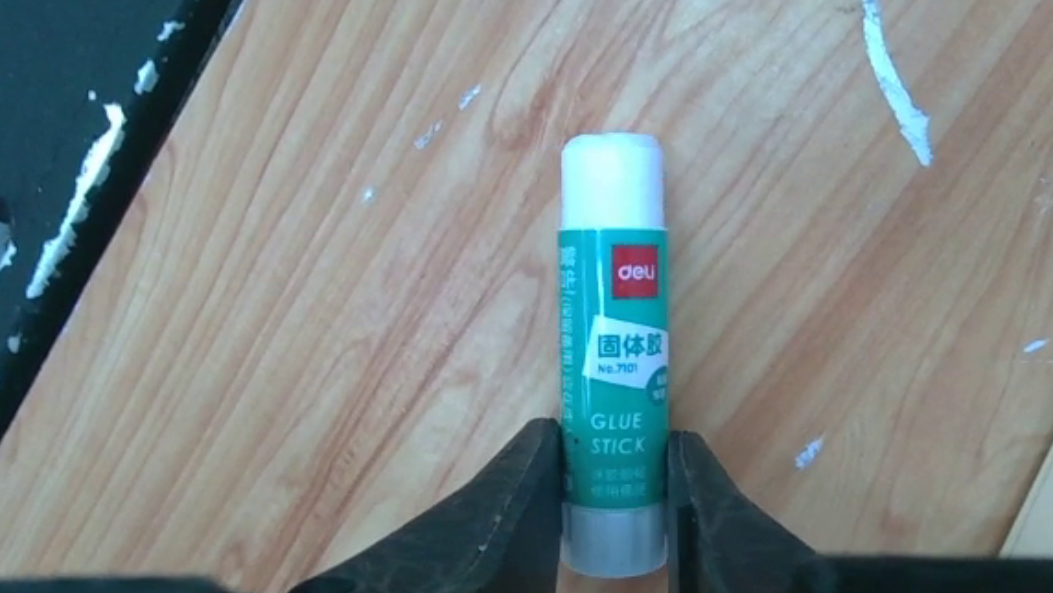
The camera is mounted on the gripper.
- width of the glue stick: 1.8 cm.
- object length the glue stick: 7.5 cm.
